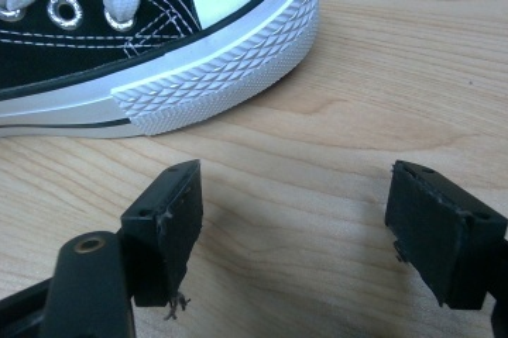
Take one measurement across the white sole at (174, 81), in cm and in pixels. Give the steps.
True size ≈ 13.3 cm
Edges: (25, 134), (315, 31)
Apparent size = √((315 - 25)² + (134 - 31)²) = 308 px
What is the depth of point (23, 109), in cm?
11.6
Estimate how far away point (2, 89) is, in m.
0.11
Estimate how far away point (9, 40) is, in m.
0.10
